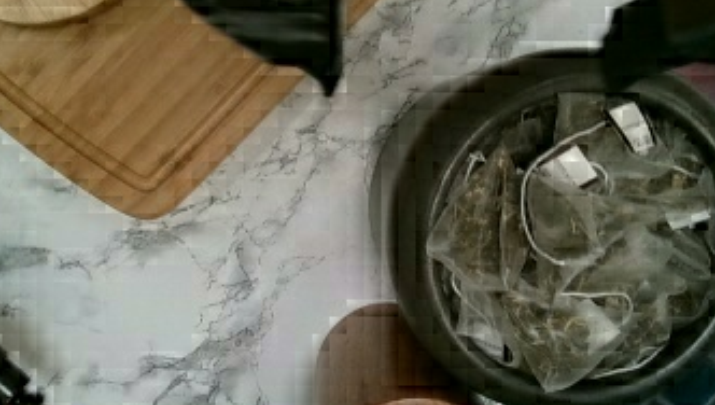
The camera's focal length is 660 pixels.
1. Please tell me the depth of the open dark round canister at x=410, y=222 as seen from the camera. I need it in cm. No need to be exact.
28 cm or so.
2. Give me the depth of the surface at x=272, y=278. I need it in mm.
Roughly 418 mm.
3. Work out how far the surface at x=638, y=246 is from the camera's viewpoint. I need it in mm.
273 mm.
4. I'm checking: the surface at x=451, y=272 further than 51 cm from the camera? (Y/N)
N
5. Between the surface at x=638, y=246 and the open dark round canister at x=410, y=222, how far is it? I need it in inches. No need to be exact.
They're about 4 in apart.
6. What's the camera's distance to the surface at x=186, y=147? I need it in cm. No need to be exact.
The depth is 39 cm.
